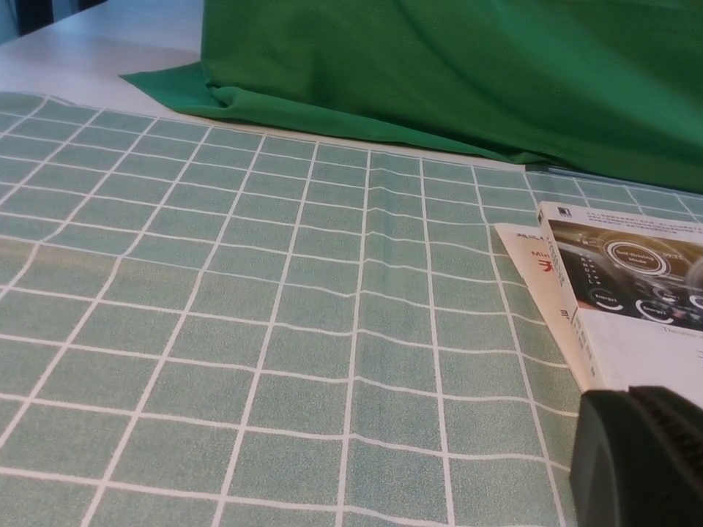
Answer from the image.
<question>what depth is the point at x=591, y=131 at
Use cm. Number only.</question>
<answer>54.1</answer>
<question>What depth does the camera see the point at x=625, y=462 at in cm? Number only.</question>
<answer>9.3</answer>
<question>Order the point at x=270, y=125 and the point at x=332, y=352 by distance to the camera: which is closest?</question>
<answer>point at x=332, y=352</answer>
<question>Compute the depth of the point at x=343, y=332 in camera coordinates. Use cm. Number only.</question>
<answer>32.3</answer>
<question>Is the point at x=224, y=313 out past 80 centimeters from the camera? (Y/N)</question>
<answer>N</answer>
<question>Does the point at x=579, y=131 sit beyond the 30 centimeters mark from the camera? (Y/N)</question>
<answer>Y</answer>
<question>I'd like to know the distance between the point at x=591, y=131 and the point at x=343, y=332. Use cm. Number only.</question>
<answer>33.0</answer>
